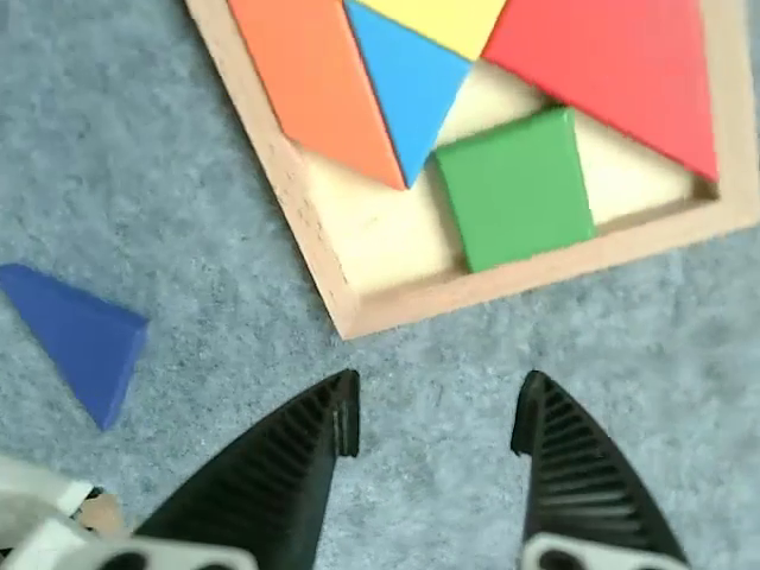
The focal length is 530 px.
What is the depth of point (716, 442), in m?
0.184
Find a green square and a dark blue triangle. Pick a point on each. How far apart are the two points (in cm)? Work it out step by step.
Green square: at (517, 187), depth ≈ 14.1 cm
Dark blue triangle: at (77, 339), depth ≈ 16.9 cm
Gap across the image ≈ 13.8 cm
Depth gap = 16.9 - 14.1 = 2.8 cm
Distance = sqrt(gap across the image^2 + depth gap^2) = sqrt(13.8^2 + 2.8^2) = 14.1 cm
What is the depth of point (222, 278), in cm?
16.6
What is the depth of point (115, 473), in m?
0.203
